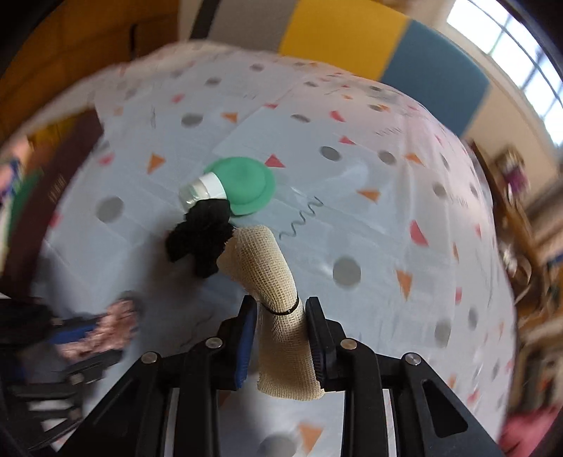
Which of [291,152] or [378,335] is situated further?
[291,152]

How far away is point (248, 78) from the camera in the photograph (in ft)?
1.15

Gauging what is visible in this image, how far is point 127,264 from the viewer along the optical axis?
154 millimetres

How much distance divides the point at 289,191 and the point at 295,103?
0.23 metres

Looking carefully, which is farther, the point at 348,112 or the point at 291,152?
the point at 348,112

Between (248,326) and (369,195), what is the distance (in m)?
0.22

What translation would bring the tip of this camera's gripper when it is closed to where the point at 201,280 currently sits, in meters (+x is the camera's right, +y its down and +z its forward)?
(-0.064, -0.008, 0.037)

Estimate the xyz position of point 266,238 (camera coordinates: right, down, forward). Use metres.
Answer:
(-0.007, -0.003, 0.111)

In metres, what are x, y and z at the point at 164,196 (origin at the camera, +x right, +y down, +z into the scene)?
(-0.114, -0.049, 0.190)

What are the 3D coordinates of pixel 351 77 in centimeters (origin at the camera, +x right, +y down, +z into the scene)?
(21.8, -51.2, 48.7)

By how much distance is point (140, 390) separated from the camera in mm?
48

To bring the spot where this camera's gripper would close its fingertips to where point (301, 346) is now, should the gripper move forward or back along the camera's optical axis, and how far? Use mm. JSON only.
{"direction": "back", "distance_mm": 29}

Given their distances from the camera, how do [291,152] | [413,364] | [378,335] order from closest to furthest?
[413,364] < [378,335] < [291,152]

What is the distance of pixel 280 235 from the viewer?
200 mm

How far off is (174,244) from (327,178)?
0.18 metres

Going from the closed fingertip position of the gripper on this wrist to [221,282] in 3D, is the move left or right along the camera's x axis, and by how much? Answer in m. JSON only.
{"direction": "left", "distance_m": 0.049}

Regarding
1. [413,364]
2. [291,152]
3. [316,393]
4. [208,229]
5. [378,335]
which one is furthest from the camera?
[291,152]

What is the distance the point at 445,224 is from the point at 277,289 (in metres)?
0.27

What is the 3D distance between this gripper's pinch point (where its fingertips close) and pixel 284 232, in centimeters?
8.8

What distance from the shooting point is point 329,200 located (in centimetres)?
23.1

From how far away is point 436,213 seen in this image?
23.9 cm

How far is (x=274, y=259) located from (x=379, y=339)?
0.14 metres

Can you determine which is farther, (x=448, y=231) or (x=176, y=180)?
(x=448, y=231)

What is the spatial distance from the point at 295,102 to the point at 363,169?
191mm

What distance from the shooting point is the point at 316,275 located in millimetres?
190

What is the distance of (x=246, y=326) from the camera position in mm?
91

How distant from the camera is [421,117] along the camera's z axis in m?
0.34
